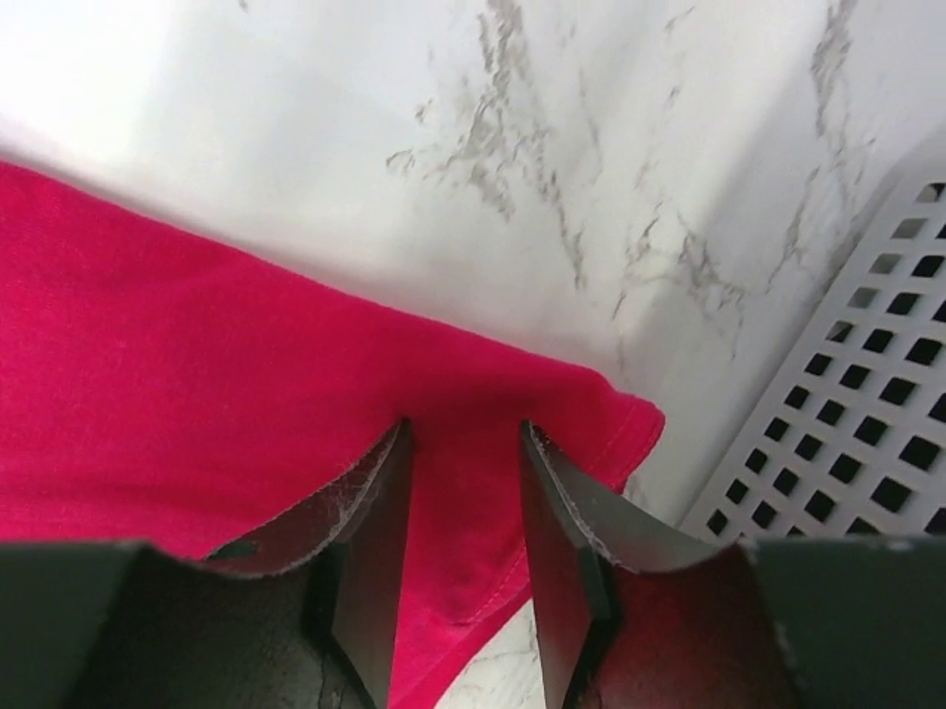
Prompt: Work out how far left or right the cloth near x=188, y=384 is from the claw. Reply in plain English.
Response: Roughly 62 mm left for the cloth.

